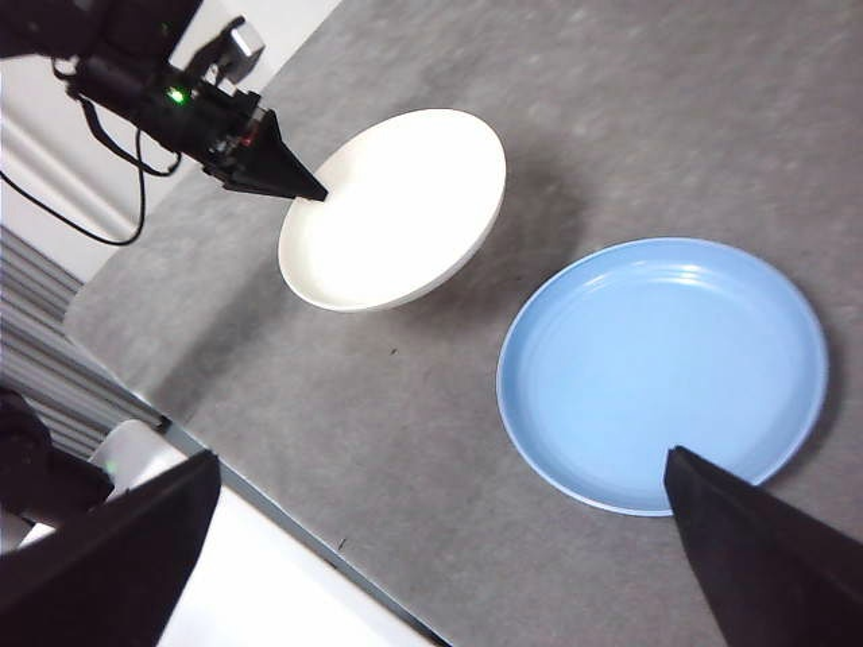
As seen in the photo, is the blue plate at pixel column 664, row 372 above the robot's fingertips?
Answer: yes
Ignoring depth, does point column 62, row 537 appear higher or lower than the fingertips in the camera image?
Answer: lower
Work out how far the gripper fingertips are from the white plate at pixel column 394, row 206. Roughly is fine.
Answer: 401 mm
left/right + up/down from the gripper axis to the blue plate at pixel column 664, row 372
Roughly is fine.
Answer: right: 146 mm and down: 105 mm
